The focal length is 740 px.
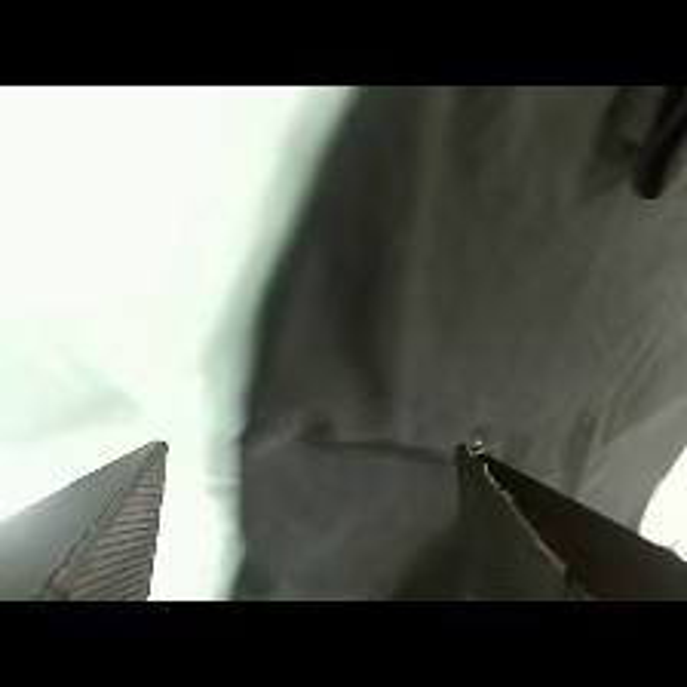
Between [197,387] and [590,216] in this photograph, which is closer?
[197,387]

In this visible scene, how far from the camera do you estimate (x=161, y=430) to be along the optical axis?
18.8 centimetres

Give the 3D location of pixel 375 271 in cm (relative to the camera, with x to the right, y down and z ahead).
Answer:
(1.6, -2.5, 21.6)

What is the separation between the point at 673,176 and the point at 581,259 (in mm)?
64

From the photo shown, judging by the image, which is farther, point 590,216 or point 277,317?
point 590,216

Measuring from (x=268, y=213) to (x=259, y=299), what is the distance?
24 mm

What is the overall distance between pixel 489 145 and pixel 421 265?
4.1 cm

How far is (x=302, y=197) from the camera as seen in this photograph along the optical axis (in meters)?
0.18

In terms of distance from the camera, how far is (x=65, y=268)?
147mm

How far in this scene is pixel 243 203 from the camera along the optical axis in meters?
0.17

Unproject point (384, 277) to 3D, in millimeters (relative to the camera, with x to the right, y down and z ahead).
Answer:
(19, -23, 220)

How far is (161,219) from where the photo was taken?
15.5 centimetres

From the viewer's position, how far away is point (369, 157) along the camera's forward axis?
7.45 inches

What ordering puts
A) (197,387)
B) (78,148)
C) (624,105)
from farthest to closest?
(624,105) → (197,387) → (78,148)

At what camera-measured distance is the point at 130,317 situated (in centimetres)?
16.3

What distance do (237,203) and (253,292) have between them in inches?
1.03

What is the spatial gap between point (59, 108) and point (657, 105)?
238mm

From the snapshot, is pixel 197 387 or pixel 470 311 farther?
pixel 470 311

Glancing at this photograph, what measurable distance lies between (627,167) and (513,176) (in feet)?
0.26

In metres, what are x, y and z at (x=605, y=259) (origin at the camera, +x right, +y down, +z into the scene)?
(0.125, -0.042, 0.321)

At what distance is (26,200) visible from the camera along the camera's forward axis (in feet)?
0.44

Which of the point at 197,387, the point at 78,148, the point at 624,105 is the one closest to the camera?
the point at 78,148

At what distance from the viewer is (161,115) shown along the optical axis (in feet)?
0.47
